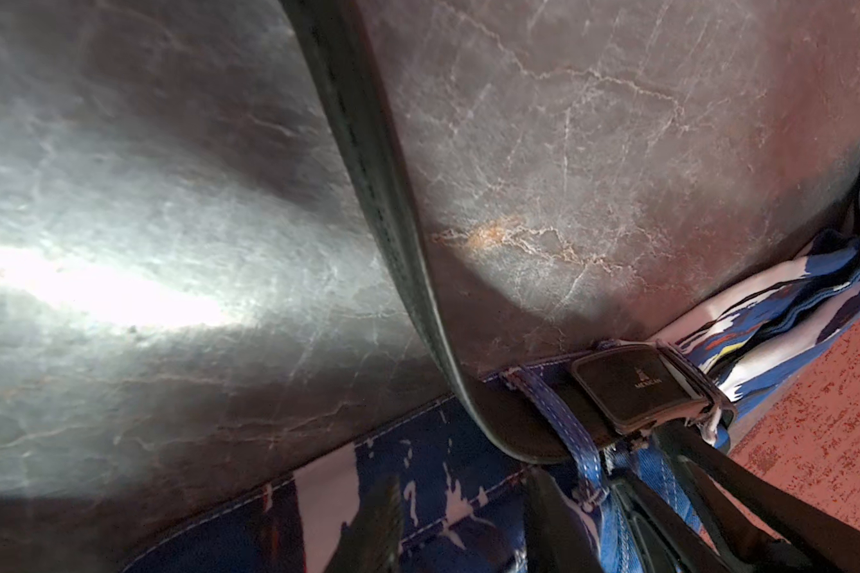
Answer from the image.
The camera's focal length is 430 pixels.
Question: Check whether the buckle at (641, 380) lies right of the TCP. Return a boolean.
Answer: True

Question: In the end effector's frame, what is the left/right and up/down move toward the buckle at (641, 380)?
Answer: The gripper should go 8.7 centimeters right and 6.0 centimeters down.

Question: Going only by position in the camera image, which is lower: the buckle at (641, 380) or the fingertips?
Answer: In the camera image, the fingertips appear lower than the buckle at (641, 380).

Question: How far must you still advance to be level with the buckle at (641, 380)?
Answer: Something like 9.9 centimeters.

